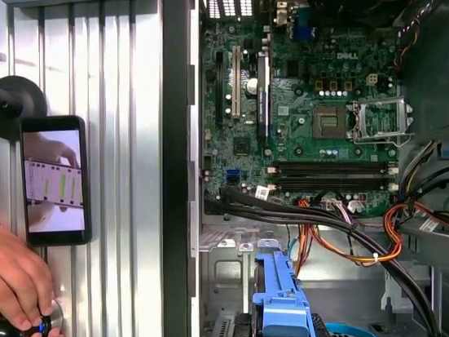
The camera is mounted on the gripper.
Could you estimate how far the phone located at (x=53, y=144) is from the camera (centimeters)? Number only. 41
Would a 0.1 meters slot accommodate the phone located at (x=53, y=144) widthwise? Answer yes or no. yes
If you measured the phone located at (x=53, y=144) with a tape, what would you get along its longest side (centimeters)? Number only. 17
